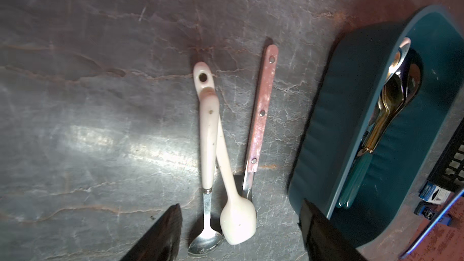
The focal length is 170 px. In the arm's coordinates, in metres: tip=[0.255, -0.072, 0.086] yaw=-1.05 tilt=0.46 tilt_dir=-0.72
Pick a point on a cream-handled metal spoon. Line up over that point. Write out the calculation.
Cream-handled metal spoon: pixel (208, 135)
Where the gripper would land: (211, 156)
Offset right in the image ≈ -0.002 m
Offset up in the image ≈ 0.018 m
Image right, in the arm's axes = (cos(yaw), sin(yaw)) = (cos(-1.05), sin(-1.05)) = (0.498, -0.867)
Image up, in the arm's axes = (-sin(yaw), cos(yaw)) = (0.867, 0.498)
Move = offset right × image right + offset up × image up = -0.002 × (0.498, -0.867) + 0.018 × (0.867, 0.498) = (0.015, 0.011) m
New position = tip + move = (0.255, -0.072) + (0.015, 0.011) = (0.270, -0.061) m
Length of the move = √(0.015² + 0.011²) = 0.019 m
Lined up before the move (within 0.02 m)? 0.019 < 0.02, so yes
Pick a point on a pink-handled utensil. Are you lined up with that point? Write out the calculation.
Pink-handled utensil: pixel (261, 111)
Where the gripper would land: (211, 156)
Offset right in the image ≈ 0.049 m
Offset up in the image ≈ 0.029 m
Image right, in the arm's axes = (cos(yaw), sin(yaw)) = (cos(-1.05), sin(-1.05)) = (0.498, -0.867)
Image up, in the arm's axes = (-sin(yaw), cos(yaw)) = (0.867, 0.498)
Move = offset right × image right + offset up × image up = 0.049 × (0.498, -0.867) + 0.029 × (0.867, 0.498) = (0.050, -0.028) m
New position = tip + move = (0.255, -0.072) + (0.050, -0.028) = (0.305, -0.100) m
Length of the move = √(0.050² + (-0.028)²) = 0.057 m
Lined up (within 0.02 m)? 0.057 ≥ 0.02, so no
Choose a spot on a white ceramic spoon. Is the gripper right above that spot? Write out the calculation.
White ceramic spoon: pixel (237, 217)
Where the gripper would land: (211, 156)
Offset right in the image ≈ 0.019 m
Offset up in the image ≈ -0.063 m
Image right, in the arm's axes = (cos(yaw), sin(yaw)) = (cos(-1.05), sin(-1.05)) = (0.498, -0.867)
Image up, in the arm's axes = (-sin(yaw), cos(yaw)) = (0.867, 0.498)
Move = offset right × image right + offset up × image up = 0.019 × (0.498, -0.867) + (-0.063) × (0.867, 0.498) = (-0.045, -0.048) m
New position = tip + move = (0.255, -0.072) + (-0.045, -0.048) = (0.210, -0.120) m
Length of the move = √((-0.045)² + (-0.048)²) = 0.066 m
Lined up (within 0.02 m)? 0.066 ≥ 0.02, so no
